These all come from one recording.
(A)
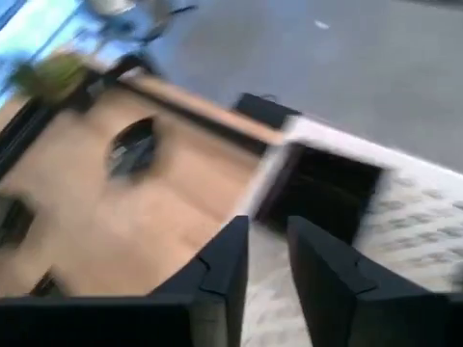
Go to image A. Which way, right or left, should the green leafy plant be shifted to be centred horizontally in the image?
right
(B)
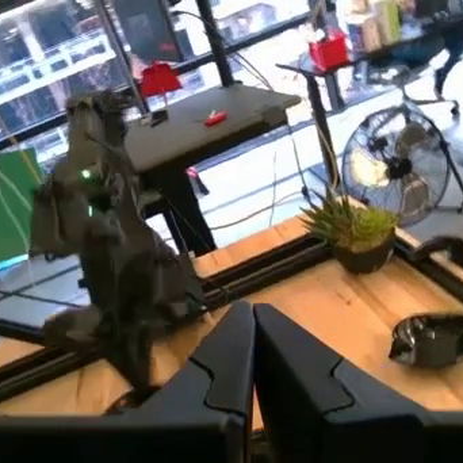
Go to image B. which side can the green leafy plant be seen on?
right
